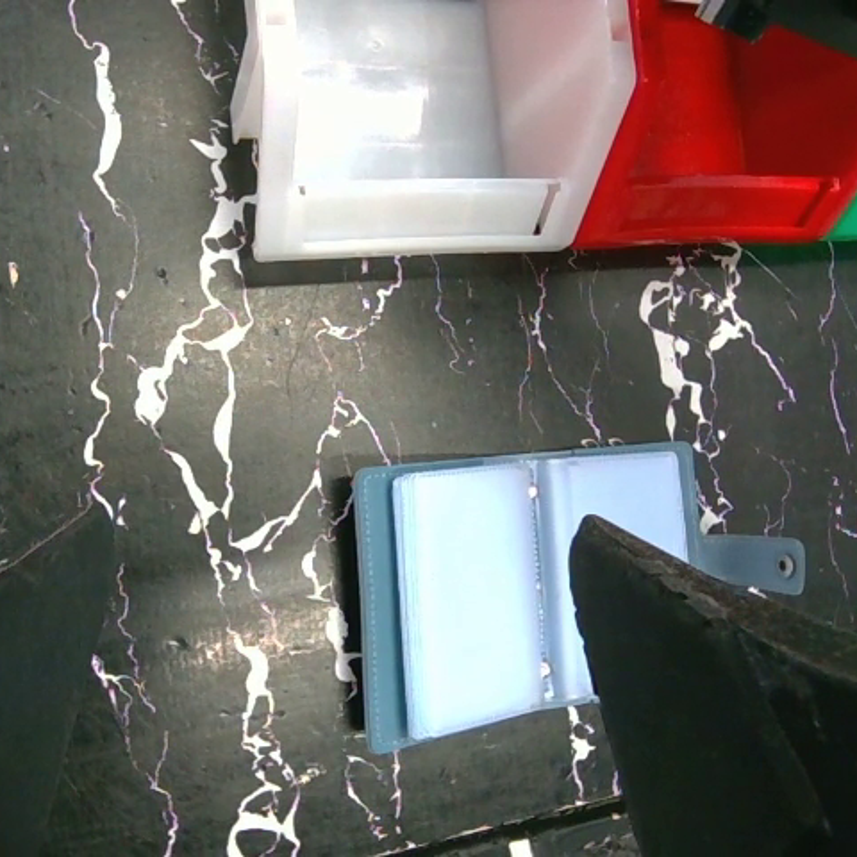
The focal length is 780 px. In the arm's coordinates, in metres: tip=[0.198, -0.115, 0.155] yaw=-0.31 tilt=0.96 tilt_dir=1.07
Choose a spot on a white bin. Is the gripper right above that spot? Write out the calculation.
White bin: pixel (427, 111)
Where the gripper would land: (240, 506)
Error right in the picture ≈ 0.073 m
Error up in the picture ≈ 0.157 m
Picture right, in the arm's axes = (cos(yaw), sin(yaw)) = (cos(-0.31), sin(-0.31)) = (0.952, -0.305)
Picture up, in the arm's axes = (-sin(yaw), cos(yaw)) = (0.305, 0.952)
Move = error right × picture right + error up × picture up = 0.073 × (0.952, -0.305) + 0.157 × (0.305, 0.952) = (0.117, 0.127) m
Target = tip + move = (0.198, -0.115) + (0.117, 0.127) = (0.315, 0.012) m
Length of the move = √(0.117² + 0.127²) = 0.173 m
Lined up (within 0.02 m)? 0.173 ≥ 0.02, so no
